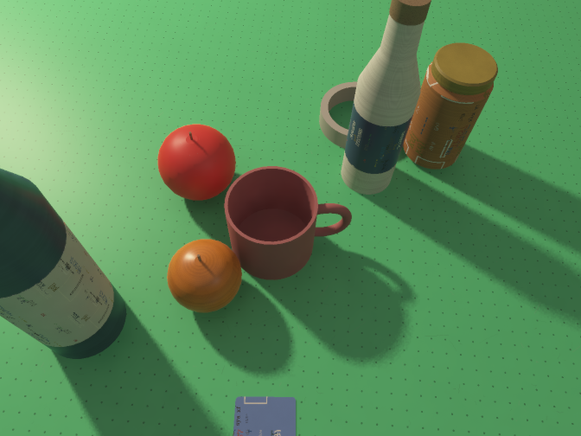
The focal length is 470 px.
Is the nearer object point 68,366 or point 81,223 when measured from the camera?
point 68,366

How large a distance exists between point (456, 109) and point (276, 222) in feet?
0.73

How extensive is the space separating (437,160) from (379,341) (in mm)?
222

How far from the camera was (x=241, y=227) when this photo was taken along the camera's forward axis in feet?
1.67

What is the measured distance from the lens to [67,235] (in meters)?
0.34

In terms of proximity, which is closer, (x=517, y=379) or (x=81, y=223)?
(x=517, y=379)

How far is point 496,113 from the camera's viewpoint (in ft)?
2.00

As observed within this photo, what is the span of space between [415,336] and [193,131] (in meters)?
0.30

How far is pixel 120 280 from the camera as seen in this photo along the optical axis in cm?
48.0

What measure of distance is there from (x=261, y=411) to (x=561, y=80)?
59.2 cm

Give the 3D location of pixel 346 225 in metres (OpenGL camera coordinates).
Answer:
(0.057, -0.007, -0.474)

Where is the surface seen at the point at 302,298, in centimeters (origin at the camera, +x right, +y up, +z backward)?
(1.2, -8.2, -47.3)

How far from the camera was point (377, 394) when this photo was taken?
1.398 ft

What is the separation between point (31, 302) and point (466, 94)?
0.41m

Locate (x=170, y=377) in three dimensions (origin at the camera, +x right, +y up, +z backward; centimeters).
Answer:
(-10.9, -14.6, -43.1)

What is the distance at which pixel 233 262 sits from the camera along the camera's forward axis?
436 millimetres

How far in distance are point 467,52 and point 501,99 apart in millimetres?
188

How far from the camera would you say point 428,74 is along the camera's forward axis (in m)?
0.48

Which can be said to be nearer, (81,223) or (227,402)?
(227,402)

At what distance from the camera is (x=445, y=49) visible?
0.47 m

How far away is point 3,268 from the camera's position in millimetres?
287
